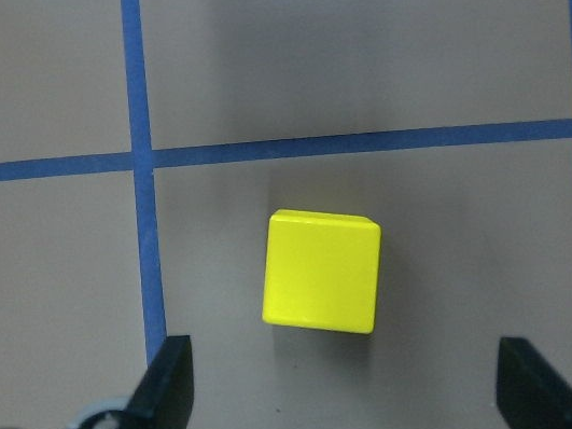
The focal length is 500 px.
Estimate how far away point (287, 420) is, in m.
0.28
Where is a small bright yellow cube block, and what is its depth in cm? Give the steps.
Pixel: (322, 270)
Endpoints: (265, 265), (379, 276)
Apparent span = sqrt((379 - 265)**2 + (276 - 265)**2) = 115 px
Real span ~ 5.1 cm
Distance = focal length * real span / apparent span = 500 * 5.1 / 115 = 22.2 cm
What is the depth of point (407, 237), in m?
0.27
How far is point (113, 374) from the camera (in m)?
0.28
